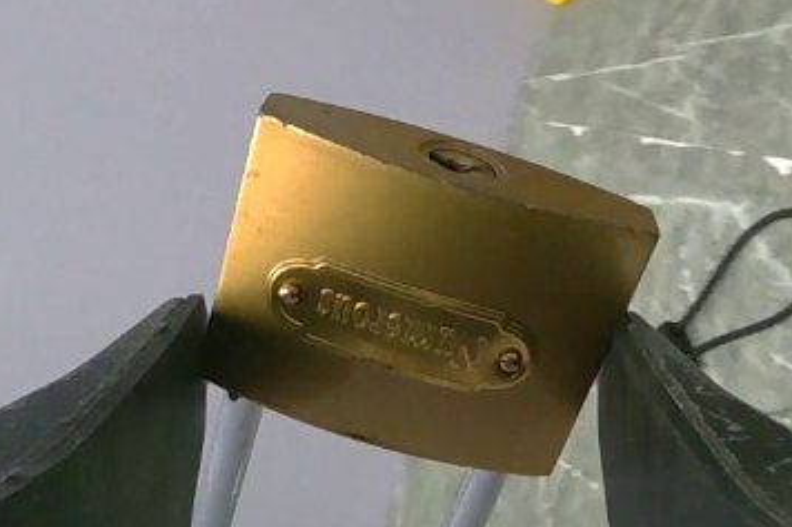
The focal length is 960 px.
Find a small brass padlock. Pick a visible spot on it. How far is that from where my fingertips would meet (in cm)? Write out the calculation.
Where the fingertips would meet: at (414, 326), depth ~ 14.9 cm
Small brass padlock: at (432, 263), depth ~ 12.9 cm
Ahead = object depth - fingertip depth = 12.9 - 14.9 = -2.0 cm
Right of the fingertips ~ 0.3 cm
Down from the fingertips ~ -1.1 cm
Straight-line distance = sqrt(ahead**2 + right**2 + down**2) = sqrt((-2.0)**2 + 0.3**2 + (-1.1)**2) = 2.3 cm
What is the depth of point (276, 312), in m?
0.14
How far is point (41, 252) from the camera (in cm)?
64.7
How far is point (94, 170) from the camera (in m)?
0.65
